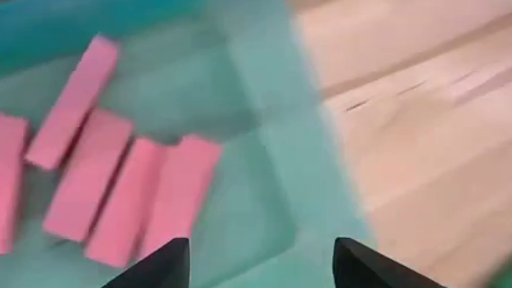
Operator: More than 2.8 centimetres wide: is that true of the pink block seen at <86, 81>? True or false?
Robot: false
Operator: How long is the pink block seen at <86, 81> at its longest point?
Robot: Looks like 7.7 centimetres.
